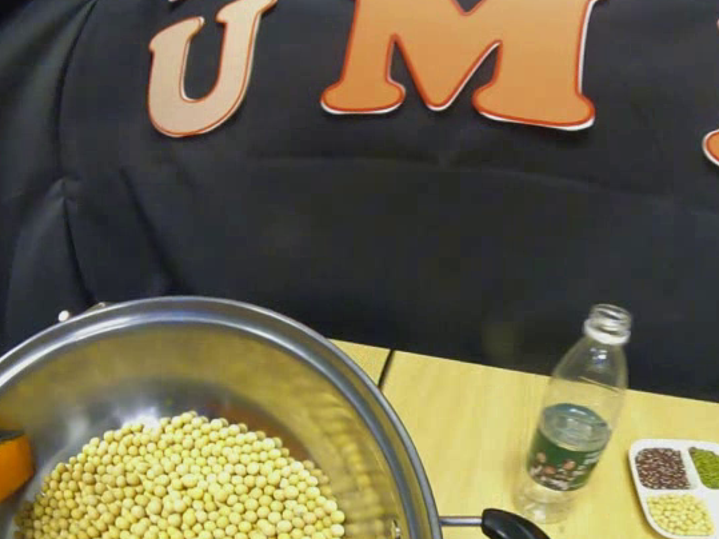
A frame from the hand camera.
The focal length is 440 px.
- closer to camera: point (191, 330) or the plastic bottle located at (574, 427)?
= point (191, 330)
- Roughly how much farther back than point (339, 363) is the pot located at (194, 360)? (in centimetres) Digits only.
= 4.8
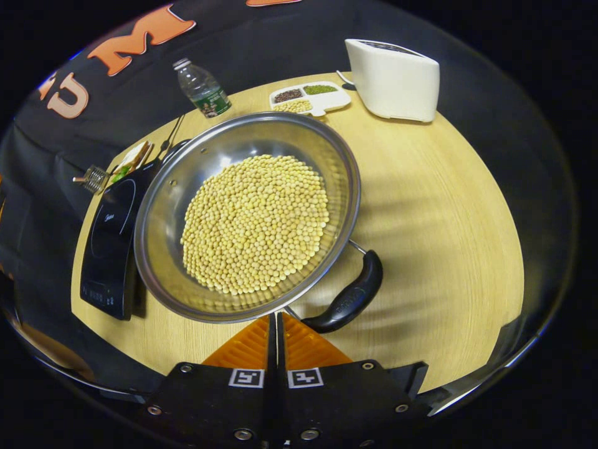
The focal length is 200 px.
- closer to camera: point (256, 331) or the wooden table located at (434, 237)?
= point (256, 331)
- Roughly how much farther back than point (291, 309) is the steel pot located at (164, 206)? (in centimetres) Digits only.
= 4.7
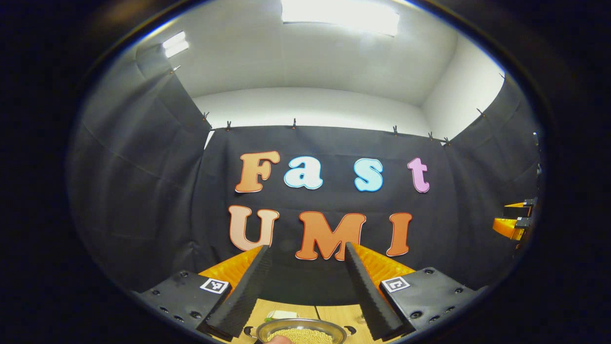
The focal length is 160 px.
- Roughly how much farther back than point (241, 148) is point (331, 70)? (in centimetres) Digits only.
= 99.5
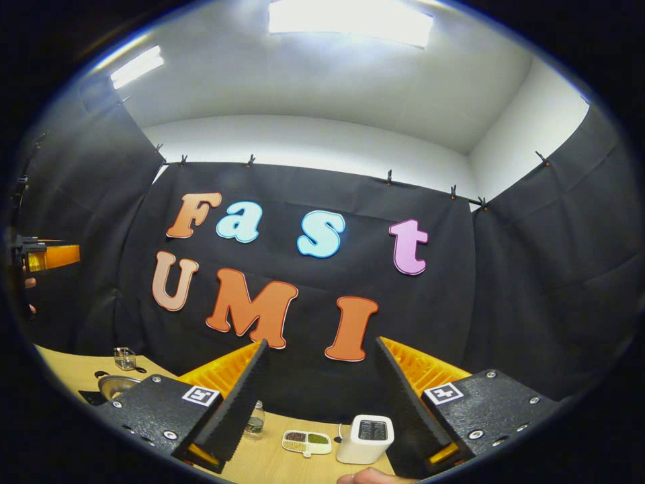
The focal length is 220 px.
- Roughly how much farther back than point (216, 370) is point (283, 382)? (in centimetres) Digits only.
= 58.0
